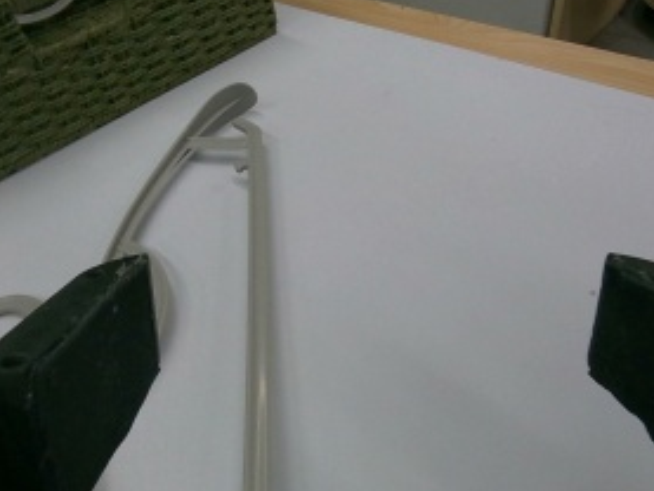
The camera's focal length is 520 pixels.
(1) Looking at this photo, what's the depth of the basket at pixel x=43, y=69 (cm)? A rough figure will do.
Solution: 38 centimetres
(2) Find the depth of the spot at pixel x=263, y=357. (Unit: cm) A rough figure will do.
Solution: 25 centimetres
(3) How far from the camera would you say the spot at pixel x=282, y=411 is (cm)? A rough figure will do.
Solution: 23 centimetres
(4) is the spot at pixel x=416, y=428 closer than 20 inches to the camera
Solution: yes
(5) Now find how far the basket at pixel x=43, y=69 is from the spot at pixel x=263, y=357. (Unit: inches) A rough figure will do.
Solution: 12 inches
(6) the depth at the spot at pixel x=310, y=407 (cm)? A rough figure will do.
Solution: 23 centimetres
